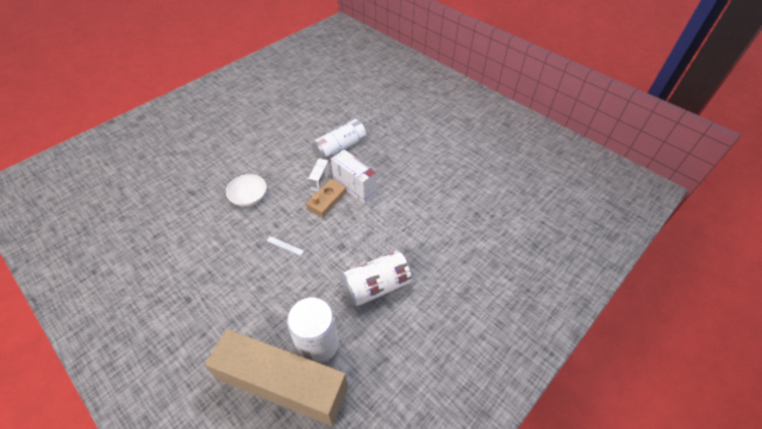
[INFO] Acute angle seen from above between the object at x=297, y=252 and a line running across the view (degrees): 26
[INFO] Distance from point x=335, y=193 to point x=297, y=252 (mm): 162
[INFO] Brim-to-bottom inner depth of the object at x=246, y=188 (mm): 21
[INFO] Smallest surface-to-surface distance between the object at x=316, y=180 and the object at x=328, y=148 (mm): 22
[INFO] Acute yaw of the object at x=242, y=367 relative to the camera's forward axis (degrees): 70
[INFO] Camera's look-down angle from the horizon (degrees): 52
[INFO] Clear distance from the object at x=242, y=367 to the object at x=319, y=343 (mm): 14
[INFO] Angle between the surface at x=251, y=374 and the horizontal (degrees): 1
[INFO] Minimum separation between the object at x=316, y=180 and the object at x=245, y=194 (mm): 97
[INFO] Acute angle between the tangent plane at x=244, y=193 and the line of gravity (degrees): 89
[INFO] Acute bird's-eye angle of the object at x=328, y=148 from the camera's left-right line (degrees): 40
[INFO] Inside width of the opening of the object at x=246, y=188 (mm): 85
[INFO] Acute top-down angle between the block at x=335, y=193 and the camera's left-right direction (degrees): 57
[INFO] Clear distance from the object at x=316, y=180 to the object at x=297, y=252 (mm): 153
